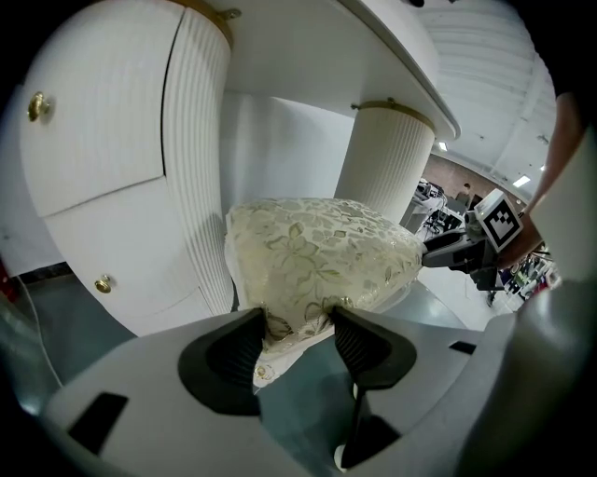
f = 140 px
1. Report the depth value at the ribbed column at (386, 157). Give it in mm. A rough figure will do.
~334 mm
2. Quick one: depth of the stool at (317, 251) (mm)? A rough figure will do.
~119 mm
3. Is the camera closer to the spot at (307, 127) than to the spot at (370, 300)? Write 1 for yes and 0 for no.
0
